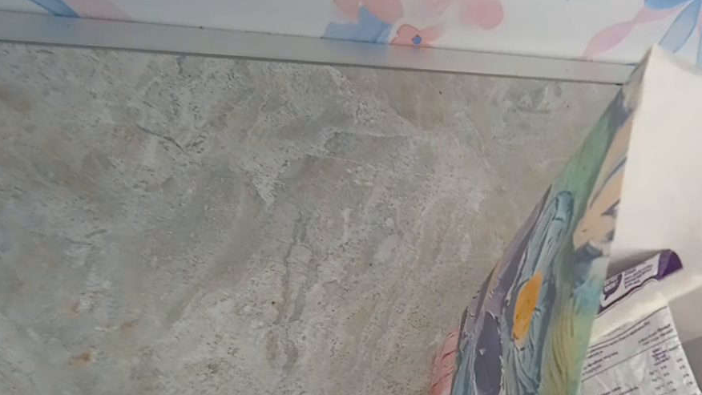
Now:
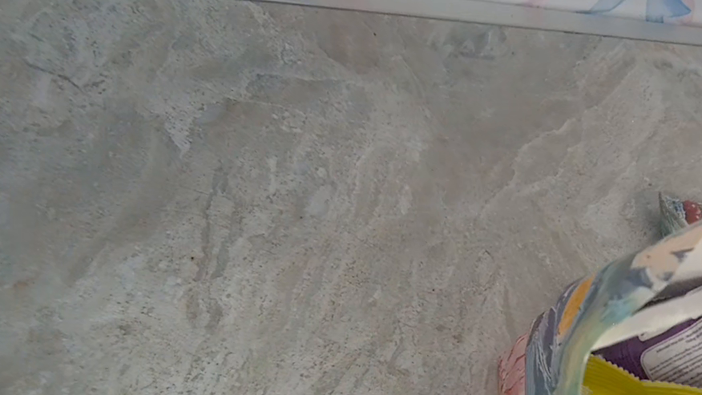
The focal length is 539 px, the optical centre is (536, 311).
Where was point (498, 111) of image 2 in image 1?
[553, 162]
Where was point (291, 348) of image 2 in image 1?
[358, 389]
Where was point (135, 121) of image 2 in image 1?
[228, 177]
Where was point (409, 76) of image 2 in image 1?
[471, 130]
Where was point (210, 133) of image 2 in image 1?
[292, 187]
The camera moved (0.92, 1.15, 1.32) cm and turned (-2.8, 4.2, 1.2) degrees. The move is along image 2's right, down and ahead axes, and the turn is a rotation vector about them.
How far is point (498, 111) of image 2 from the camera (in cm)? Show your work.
Match in image 1: (553, 162)
Lens distortion: small, but non-square pixels can throw off triangulation
Depth by eye ≈ 43.0 cm
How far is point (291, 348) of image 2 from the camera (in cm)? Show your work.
Match in image 1: (358, 389)
Lens distortion: small
With the camera's turn undone = (358, 389) rotated by (2.8, -4.2, -1.2) degrees = (316, 368)
Parallax in x = 316 - 291 = 25 px
Pixels from centre = 316 - 536 = -220 px
Depth = (focal length · move right - pixels from centre · move ahead) / parallax = (539 · 0.92 - (-220) · 1.32) / 25 = (495.88 - (-290.4)) / 25 = 786.28 / 25 = 31.5 cm
